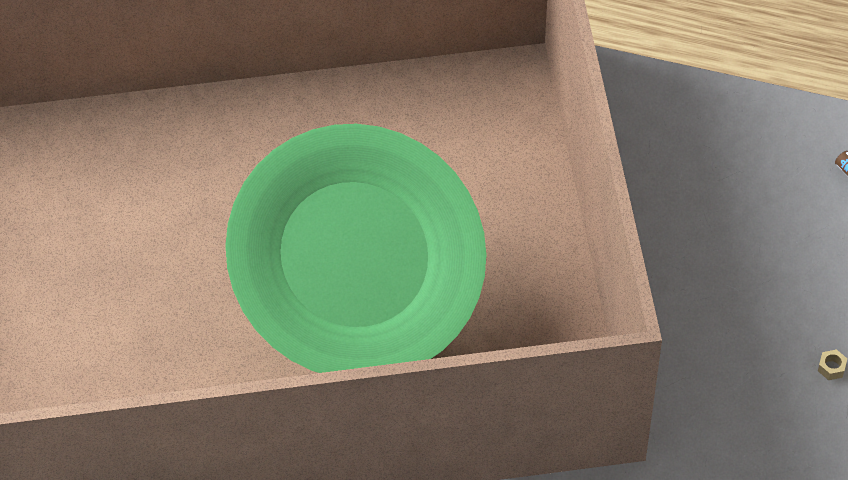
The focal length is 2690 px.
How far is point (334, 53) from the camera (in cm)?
216.6
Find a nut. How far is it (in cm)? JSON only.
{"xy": [834, 358], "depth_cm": 202.7}
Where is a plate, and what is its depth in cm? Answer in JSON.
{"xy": [355, 249], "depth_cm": 196.9}
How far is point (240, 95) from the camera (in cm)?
216.7
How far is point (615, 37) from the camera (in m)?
3.180
